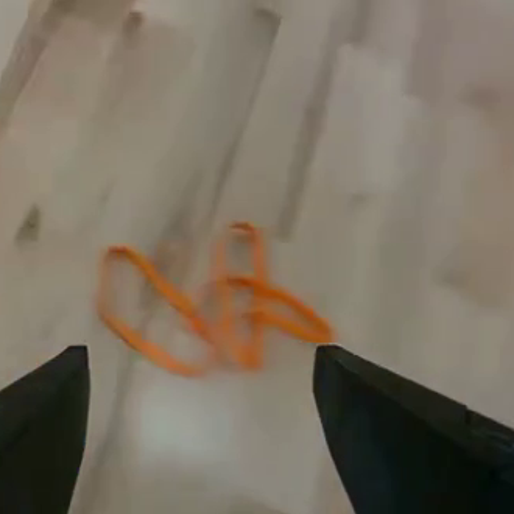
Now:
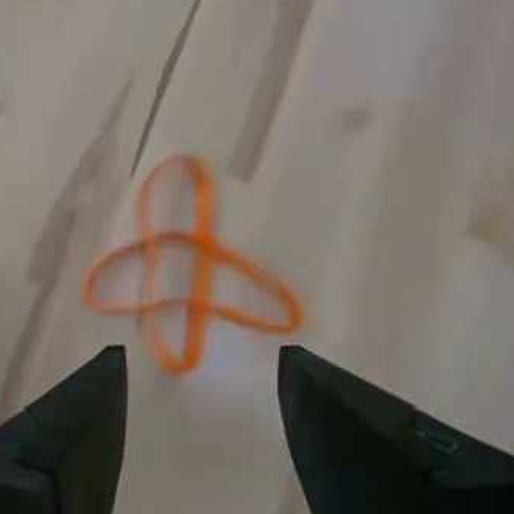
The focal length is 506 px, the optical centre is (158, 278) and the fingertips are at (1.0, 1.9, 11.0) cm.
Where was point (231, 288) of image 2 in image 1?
[280, 316]
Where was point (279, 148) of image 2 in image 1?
[308, 219]
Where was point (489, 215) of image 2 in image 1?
[454, 269]
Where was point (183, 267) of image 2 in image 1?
[246, 300]
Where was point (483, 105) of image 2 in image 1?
[445, 191]
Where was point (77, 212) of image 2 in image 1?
[167, 258]
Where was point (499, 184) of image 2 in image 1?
[459, 247]
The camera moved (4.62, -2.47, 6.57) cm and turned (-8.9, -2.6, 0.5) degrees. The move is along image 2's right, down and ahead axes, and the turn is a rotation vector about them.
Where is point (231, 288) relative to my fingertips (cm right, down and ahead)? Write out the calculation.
Same point in image 1: (280, 316)
Lens distortion: small
With the camera's turn undone = (280, 316) rotated by (8.9, 2.6, -0.5) degrees = (305, 236)
Shift in x = 305 - 231 = 74 px
Pixels from centre = 305 - 158 = 147 px
Depth = (focal length * move right - pixels from centre * move ahead) / shift = (506 * 4.62 - 147 * 6.57) / 74 = (2337.72 - 965.79) / 74 = 1371.93 / 74 = 18.5 cm
Right of the camera = (x - centre x) * depth / focal length = (231 - 158) * 18.5 / 506 = 2.7 cm
Down from the camera = (y - centre y) * depth / focal length = (288 - 278) * 18.5 / 506 = 0.4 cm
From the fingertips = (right, down, depth) - fingertips = (2.7, 0.4, 18.5) - (1.0, 1.9, 11.0) = (1.7, -1.5, 7.5) cm
Between the fingers? no
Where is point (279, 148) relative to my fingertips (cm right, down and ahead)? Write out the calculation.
Same point in image 1: (308, 219)
Lens distortion: small
With the camera's turn undone = (308, 219) rotated by (8.9, 2.6, -0.5) degrees = (338, 134)
Shift in x = 338 - 279 = 59 px
Pixels from centre = 338 - 158 = 180 px
Depth = (focal length * move right - pixels from centre * move ahead) / shift = (506 * 4.62 - 180 * 6.57) / 59 = (2337.72 - 1182.6) / 59 = 1155.12 / 59 = 19.6 cm
Right of the camera = (x - centre x) * depth / focal length = (279 - 158) * 19.6 / 506 = 4.7 cm
Down from the camera = (y - centre y) * depth / focal length = (148 - 278) * 19.6 / 506 = -5.0 cm
From the fingertips = (right, down, depth) - fingertips = (4.7, -5.0, 19.6) - (1.0, 1.9, 11.0) = (3.7, -6.9, 8.6) cm
Between the fingers? no
